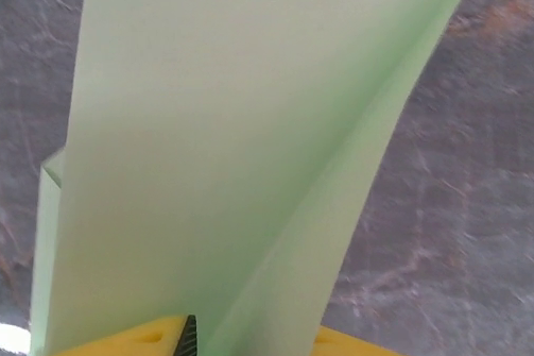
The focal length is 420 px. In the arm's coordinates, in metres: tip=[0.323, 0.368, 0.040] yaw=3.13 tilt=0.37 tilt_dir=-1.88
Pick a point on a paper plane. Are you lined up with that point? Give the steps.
Paper plane: pixel (228, 138)
Where the gripper would land: (226, 301)
Gap right in the image ≈ 0.000 m
Gap up in the image ≈ 0.044 m
Image right, in the arm's axes = (cos(yaw), sin(yaw)) = (cos(3.13), sin(3.13)) = (-1.000, 0.012)
Image up, in the arm's axes = (-sin(yaw), cos(yaw)) = (-0.012, -1.000)
Move = gap right × image right + gap up × image up = 0.000 × (-1.000, 0.012) + 0.044 × (-0.012, -1.000) = (-0.001, -0.044) m
Goal = tip + move = (0.323, 0.368) + (-0.001, -0.044) = (0.322, 0.324) m
Distance to move = √((-0.001)² + (-0.044)²) = 0.044 m
Lined up (within 0.02 m)? 0.044 ≥ 0.02, so no
